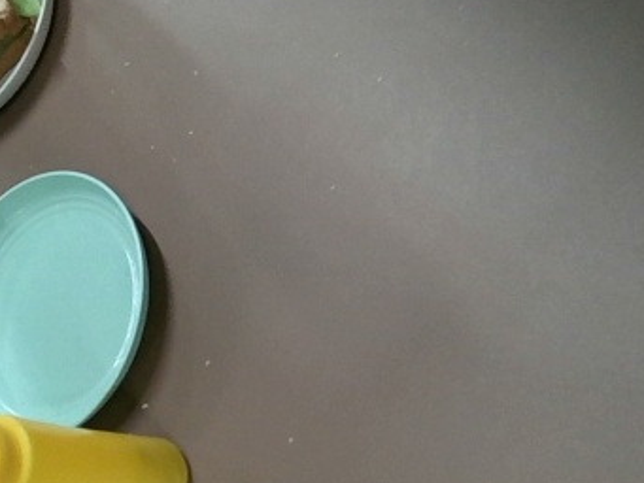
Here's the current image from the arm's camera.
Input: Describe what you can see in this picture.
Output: A mostly bare grey-brown surface with a few pale specks has an empty mint-green plate at the left, part of a pale-rimmed plate with food in the top left corner, and a smooth yellow object in the bottom left corner.
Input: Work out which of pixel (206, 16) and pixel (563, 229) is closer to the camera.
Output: Pixel (563, 229)
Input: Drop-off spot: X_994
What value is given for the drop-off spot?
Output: The drop-off spot is X_994.
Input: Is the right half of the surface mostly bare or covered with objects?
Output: Mostly bare
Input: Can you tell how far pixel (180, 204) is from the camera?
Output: 489 millimetres
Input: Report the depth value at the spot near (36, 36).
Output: 573 millimetres
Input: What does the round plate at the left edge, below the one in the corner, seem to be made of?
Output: Probably plastic
